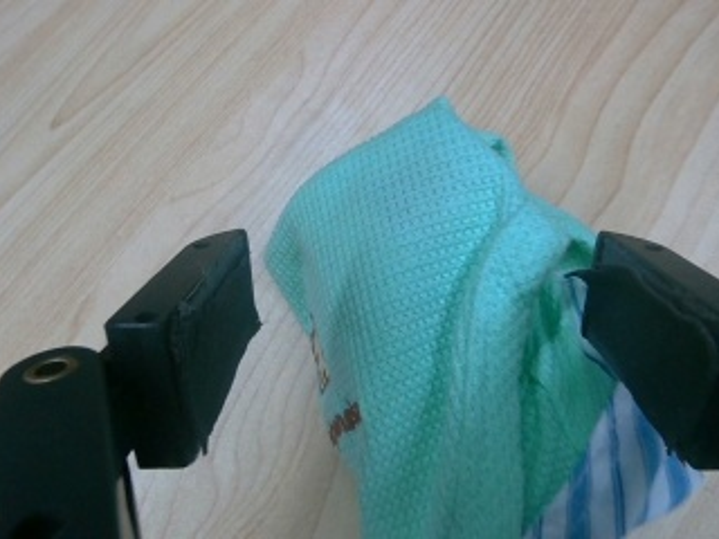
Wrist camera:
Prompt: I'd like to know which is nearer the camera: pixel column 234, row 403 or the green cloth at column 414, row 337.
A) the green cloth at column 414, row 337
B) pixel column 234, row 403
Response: A) the green cloth at column 414, row 337

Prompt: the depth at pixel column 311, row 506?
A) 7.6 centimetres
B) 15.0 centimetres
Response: B) 15.0 centimetres

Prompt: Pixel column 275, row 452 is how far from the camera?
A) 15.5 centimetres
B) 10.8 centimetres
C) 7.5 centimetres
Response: A) 15.5 centimetres

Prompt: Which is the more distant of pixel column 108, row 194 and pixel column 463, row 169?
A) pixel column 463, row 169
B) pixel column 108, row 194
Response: B) pixel column 108, row 194

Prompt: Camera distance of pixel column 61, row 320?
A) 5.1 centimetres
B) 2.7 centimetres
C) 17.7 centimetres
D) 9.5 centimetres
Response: C) 17.7 centimetres

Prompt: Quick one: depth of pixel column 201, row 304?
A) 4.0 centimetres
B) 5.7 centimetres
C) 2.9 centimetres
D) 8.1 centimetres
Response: D) 8.1 centimetres

